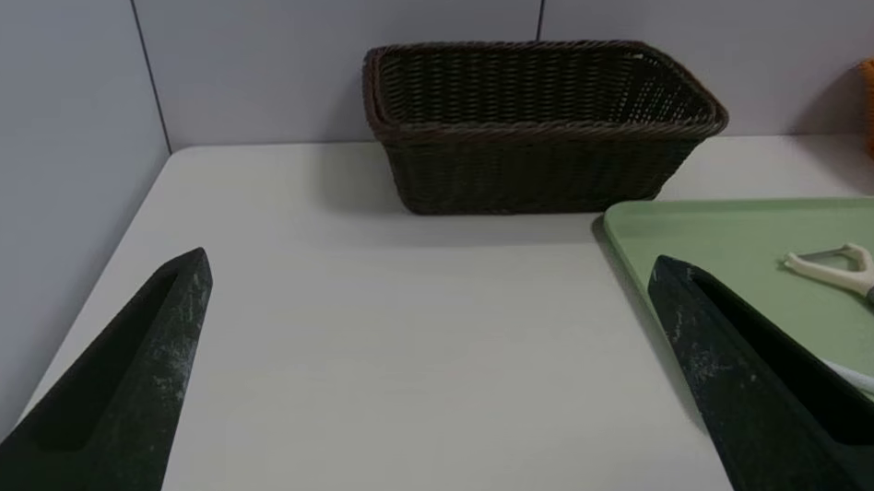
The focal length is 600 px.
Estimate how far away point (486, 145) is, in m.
0.46
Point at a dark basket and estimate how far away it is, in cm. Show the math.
Position in the image: (522, 127)
Endpoints: (372, 129), (725, 124)
Apparent span = sqrt((725 - 372)^2 + (129 - 124)^2) = 353 px
Physical span: about 27.4 cm
Depth = focal length * physical span / apparent span = 600 * 27.4 / 353 = 46.6 cm
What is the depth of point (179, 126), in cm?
65.4
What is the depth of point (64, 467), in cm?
7.1
